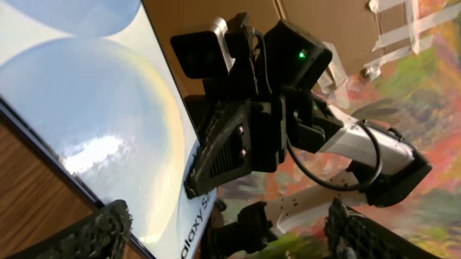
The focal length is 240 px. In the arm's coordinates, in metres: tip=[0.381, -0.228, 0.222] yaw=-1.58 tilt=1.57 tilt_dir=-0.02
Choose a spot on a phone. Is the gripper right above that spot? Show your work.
Phone: pixel (94, 108)
Spot straight below the gripper: (140, 245)
Gap right in the picture: about -0.059 m
Gap up in the picture: about 0.007 m
Picture right, in the arm's axes = (cos(yaw), sin(yaw)) = (cos(-1.58), sin(-1.58)) = (-0.009, -1.000)
Picture up, in the arm's axes = (-sin(yaw), cos(yaw)) = (1.000, -0.009)
Move = gap right * picture right + gap up * picture up = -0.059 * (-0.009, -1.000) + 0.007 * (1.000, -0.009) = (0.008, 0.059) m
New position = tip + move = (0.381, -0.228) + (0.008, 0.059) = (0.389, -0.169) m
Length of the move = sqrt(0.008^2 + 0.059^2) = 0.060 m
Lined up (within 0.02 m)? 0.060 >= 0.02, so no
